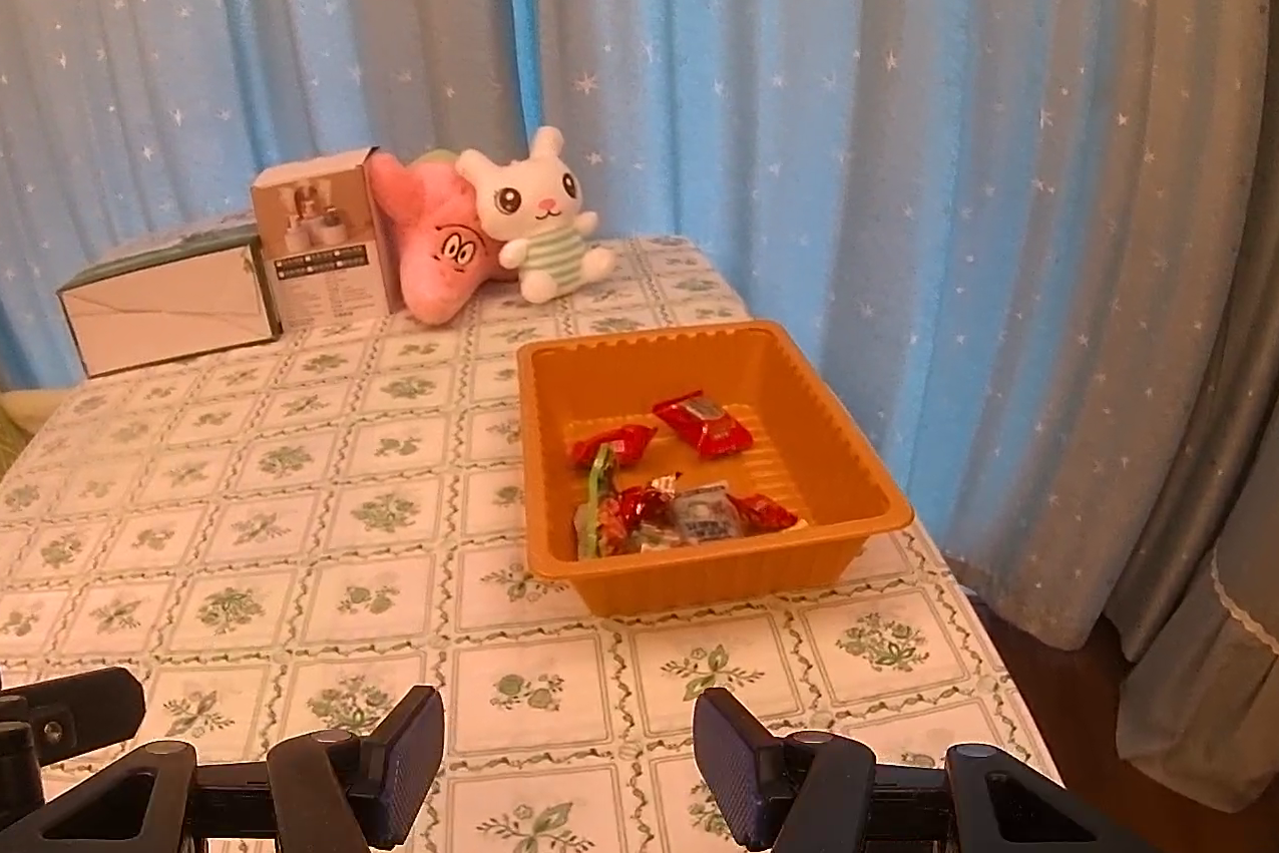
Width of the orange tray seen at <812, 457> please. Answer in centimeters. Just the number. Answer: 22
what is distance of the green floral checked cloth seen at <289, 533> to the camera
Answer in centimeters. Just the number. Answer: 54
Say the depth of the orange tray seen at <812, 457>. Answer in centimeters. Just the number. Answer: 51
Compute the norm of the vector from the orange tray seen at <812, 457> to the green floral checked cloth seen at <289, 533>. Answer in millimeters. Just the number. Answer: 387
